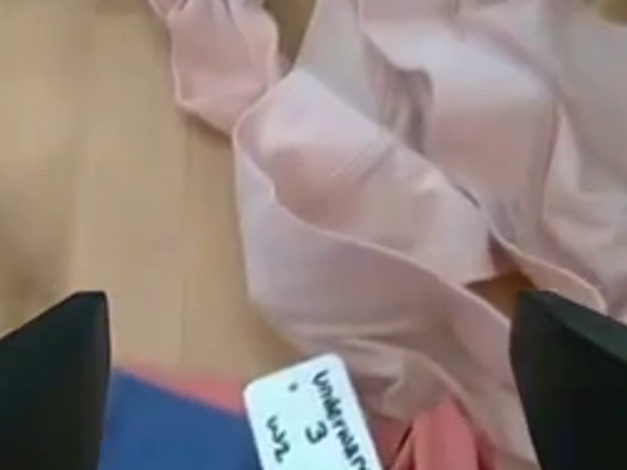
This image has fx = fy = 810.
[INFO] camera-to-pixel 73,421 distance (cm): 8.9
[INFO] pixel 369,58 distance to camera (cm): 34.0
[INFO] pixel 264,341 depth from viewpoint (cm): 31.1
